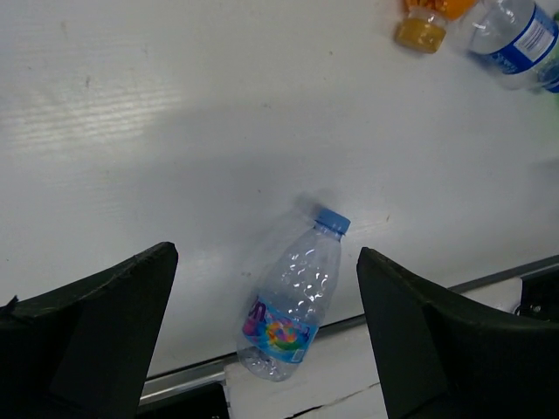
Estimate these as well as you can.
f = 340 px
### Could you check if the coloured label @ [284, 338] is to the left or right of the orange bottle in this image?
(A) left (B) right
A

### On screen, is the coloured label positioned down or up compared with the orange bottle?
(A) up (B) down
B

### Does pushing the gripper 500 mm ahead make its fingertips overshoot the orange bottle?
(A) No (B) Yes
B

